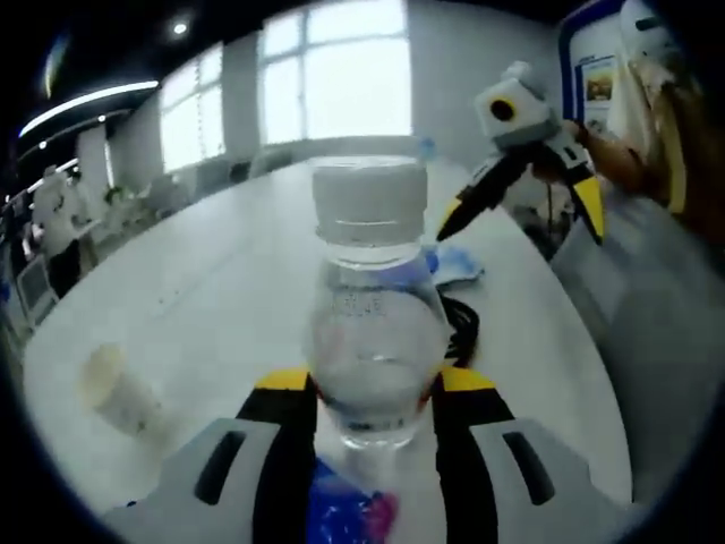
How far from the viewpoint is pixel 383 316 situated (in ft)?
0.220

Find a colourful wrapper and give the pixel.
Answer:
(350, 516)

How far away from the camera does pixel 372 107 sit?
2.000 metres

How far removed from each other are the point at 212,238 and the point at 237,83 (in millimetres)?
2966

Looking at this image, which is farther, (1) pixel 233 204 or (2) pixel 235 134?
(2) pixel 235 134

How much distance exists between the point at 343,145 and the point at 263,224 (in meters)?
2.083

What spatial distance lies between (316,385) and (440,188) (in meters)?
0.811

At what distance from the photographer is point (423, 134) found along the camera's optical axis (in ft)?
6.621

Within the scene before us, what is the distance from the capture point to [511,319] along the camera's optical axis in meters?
0.244

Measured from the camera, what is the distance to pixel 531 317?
241 millimetres

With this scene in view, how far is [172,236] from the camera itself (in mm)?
516

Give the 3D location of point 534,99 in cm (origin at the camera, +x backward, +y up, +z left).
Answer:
(-14.2, 15.3, -14.9)

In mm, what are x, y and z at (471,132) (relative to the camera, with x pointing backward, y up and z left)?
(-1881, 1265, -945)

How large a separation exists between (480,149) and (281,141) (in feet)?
7.041

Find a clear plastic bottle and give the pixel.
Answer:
(374,340)

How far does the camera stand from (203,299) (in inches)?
11.05

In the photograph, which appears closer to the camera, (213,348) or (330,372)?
(330,372)

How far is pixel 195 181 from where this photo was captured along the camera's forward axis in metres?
1.718

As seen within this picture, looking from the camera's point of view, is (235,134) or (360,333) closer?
(360,333)
